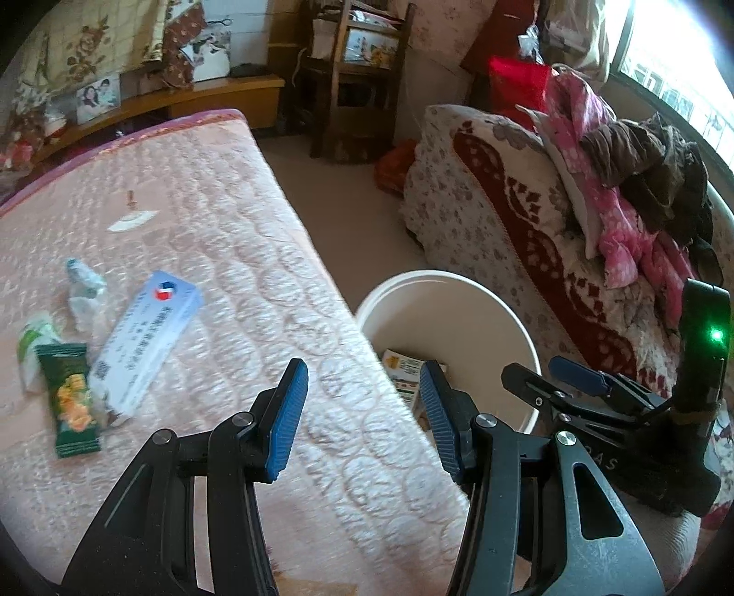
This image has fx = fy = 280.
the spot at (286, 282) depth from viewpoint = 225 millimetres.
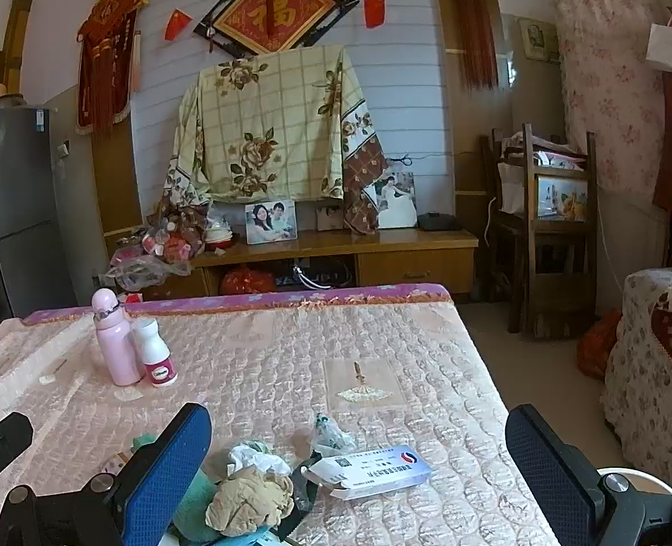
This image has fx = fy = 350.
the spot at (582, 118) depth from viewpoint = 1232 millimetres.
